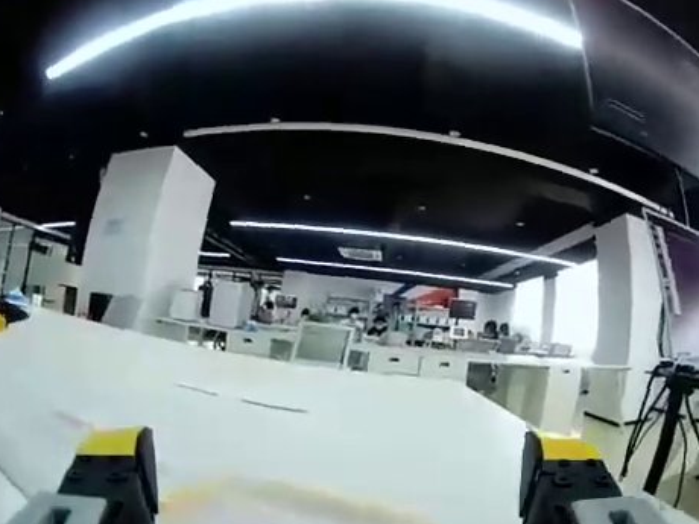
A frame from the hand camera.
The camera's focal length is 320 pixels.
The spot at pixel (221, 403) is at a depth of 0.5 metres.
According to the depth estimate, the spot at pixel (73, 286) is 2.8 metres from the camera.
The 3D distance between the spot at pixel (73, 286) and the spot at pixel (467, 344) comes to 5.0 metres.
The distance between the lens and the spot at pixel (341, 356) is 2.3 metres.
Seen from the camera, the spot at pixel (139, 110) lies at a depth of 2.5 metres.
